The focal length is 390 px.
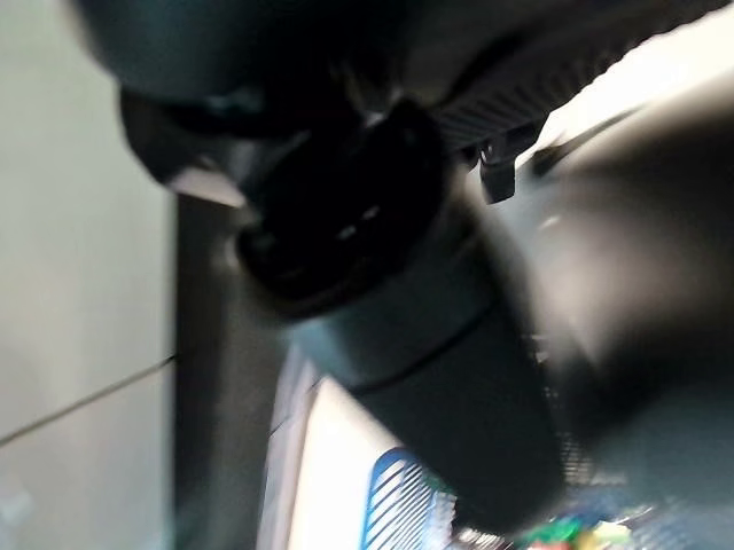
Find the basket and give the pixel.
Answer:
(396,504)

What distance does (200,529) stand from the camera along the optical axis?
0.606 metres
